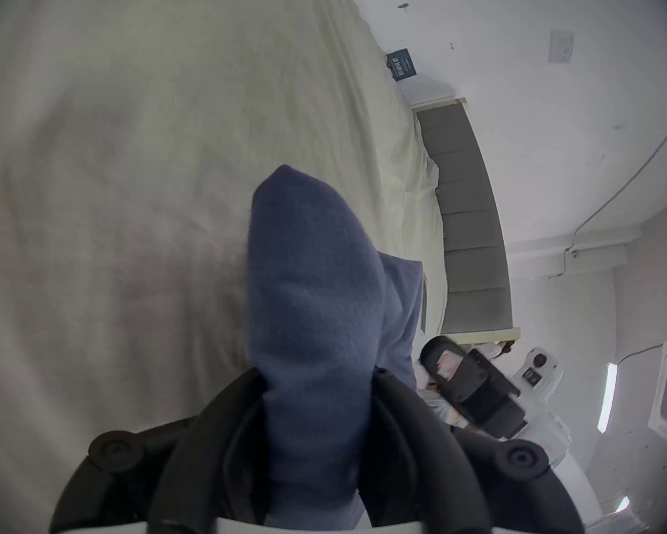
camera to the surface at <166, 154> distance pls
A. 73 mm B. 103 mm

A

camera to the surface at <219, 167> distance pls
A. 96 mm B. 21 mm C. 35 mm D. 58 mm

A

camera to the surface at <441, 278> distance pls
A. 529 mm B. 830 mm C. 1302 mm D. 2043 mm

B

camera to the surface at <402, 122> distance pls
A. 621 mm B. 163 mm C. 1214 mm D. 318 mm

A

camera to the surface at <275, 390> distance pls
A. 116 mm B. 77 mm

B

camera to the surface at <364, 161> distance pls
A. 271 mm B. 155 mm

A

